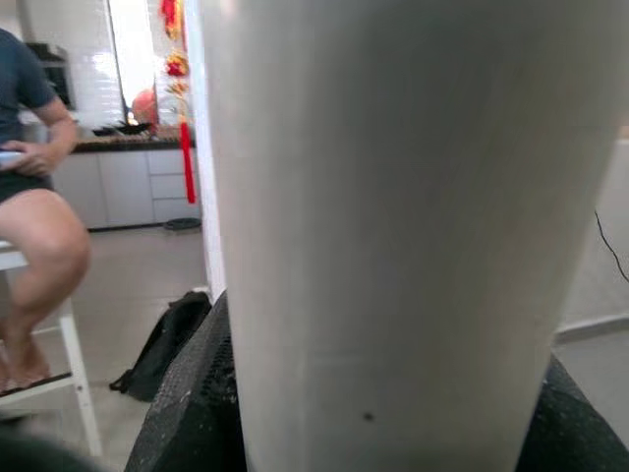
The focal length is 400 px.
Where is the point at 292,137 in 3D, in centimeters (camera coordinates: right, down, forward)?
(-0.3, -1.4, 5.6)

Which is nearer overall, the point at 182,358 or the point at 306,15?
the point at 306,15

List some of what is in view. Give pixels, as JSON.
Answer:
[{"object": "seated person", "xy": [34, 227]}]

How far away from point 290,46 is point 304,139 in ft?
0.040

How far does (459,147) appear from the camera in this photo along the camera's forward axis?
5.4 centimetres

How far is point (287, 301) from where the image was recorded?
0.062 meters

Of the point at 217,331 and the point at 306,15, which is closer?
the point at 306,15

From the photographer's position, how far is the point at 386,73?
0.052 m

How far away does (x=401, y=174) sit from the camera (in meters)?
0.055

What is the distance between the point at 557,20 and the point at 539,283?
36 millimetres

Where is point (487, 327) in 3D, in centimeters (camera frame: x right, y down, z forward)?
(2.5, 1.4, 6.0)

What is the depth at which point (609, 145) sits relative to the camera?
0.058 meters

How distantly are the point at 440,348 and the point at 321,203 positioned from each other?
28 millimetres

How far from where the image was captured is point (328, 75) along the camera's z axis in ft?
0.173

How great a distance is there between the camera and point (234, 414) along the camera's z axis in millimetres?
65

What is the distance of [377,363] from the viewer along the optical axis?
62 mm
